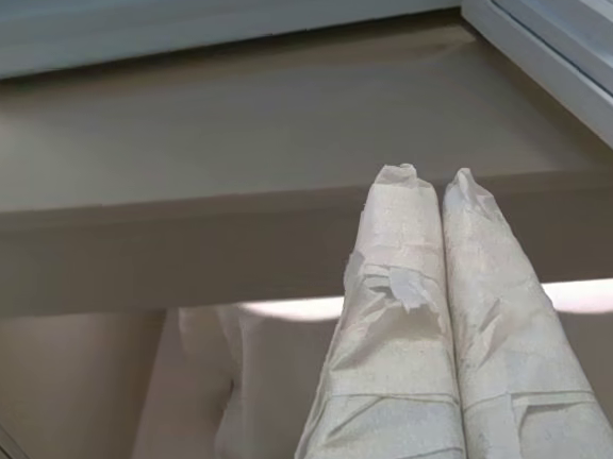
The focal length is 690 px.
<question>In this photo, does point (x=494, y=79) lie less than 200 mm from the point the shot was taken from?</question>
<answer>no</answer>
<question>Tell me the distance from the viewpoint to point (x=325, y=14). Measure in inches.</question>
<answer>18.8 in</answer>
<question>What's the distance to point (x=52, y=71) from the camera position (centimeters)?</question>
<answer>49.1 cm</answer>
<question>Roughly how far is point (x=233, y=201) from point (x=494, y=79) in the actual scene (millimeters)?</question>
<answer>183 mm</answer>
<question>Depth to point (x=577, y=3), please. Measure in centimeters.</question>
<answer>35.2 cm</answer>
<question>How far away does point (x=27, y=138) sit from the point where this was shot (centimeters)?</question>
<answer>45.7 cm</answer>
